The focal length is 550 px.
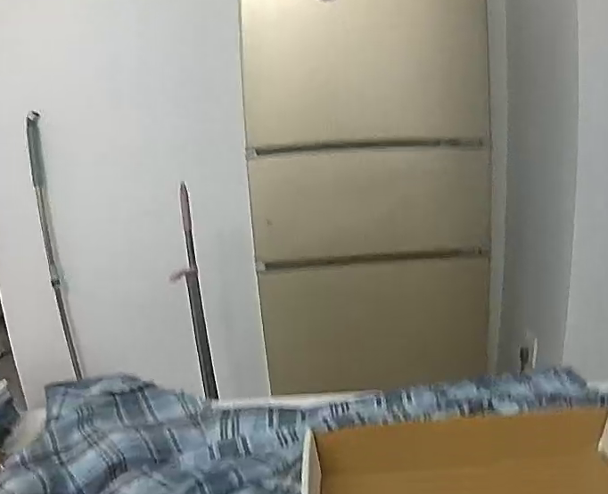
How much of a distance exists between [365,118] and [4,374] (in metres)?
2.470

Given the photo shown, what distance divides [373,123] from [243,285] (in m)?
0.759

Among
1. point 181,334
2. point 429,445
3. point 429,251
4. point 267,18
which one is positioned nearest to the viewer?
point 429,445

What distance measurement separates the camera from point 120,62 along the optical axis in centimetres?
156.3

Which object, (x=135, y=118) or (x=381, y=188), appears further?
(x=135, y=118)

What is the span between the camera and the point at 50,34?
1.532m

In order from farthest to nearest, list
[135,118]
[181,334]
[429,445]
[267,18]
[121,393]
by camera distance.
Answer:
[181,334] → [135,118] → [267,18] → [121,393] → [429,445]

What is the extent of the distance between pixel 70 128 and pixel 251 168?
0.796m

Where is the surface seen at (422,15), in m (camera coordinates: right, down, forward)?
(0.228, -0.509, 1.087)

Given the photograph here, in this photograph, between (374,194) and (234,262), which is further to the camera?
(234,262)

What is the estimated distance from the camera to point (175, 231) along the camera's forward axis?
5.455 ft

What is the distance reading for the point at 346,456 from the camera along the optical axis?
1.203ft

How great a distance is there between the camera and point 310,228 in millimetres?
1169

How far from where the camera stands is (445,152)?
3.749 ft

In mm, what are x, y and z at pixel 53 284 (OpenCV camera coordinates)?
(-818, 78, 1662)

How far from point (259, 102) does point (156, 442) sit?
835mm

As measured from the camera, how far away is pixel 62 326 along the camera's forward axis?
5.558 ft

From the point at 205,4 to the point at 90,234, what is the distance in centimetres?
77.9

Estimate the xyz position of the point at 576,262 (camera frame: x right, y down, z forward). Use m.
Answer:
(0.685, 0.012, 1.279)

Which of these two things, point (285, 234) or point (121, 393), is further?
point (285, 234)

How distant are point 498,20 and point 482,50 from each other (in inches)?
24.42

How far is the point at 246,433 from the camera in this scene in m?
0.438

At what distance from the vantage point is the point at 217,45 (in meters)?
1.566
